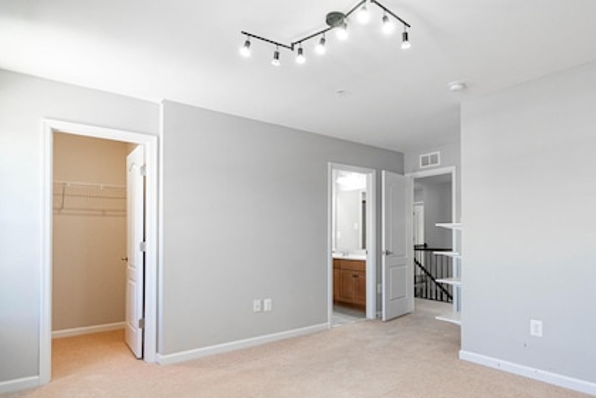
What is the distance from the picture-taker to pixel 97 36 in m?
2.67

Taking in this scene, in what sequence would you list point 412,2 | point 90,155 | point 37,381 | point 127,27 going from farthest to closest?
point 90,155 → point 37,381 → point 127,27 → point 412,2

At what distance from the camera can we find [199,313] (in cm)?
377

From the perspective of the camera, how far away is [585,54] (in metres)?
2.56

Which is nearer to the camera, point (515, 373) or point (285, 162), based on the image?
point (515, 373)

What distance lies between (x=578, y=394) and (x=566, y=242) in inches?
44.3

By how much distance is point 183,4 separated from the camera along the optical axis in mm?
2283

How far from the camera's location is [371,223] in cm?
519

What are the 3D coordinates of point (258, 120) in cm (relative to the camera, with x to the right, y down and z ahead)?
(-39, -83, 431)

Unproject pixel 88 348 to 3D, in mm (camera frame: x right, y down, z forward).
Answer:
(-2113, 1558, 4099)

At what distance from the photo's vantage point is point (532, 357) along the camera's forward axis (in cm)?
281

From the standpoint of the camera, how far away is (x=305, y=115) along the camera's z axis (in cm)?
412

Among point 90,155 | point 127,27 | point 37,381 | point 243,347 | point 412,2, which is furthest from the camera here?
point 90,155

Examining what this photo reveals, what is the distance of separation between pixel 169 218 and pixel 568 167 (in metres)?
3.43

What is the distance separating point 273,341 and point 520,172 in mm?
3018

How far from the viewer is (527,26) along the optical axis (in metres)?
2.25

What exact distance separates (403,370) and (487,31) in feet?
8.71

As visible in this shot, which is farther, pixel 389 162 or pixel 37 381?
pixel 389 162

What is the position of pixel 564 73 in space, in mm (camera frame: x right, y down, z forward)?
(2078, -974, 2817)

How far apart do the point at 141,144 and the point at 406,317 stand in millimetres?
3941

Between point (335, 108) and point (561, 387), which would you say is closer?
point (561, 387)

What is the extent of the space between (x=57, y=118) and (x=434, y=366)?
3.79 meters

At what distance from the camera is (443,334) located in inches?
165
